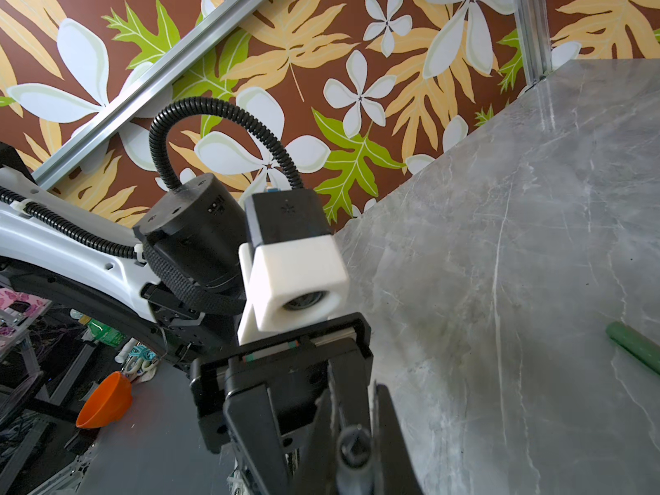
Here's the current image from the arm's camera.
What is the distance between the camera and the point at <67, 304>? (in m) 0.333 meters
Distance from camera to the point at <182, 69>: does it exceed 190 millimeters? yes
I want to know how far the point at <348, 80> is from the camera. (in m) 0.550 meters
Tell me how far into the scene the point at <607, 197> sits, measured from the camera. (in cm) 31.5 centimeters
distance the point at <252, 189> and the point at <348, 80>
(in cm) 28.9 centimeters
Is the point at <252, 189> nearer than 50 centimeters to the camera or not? no
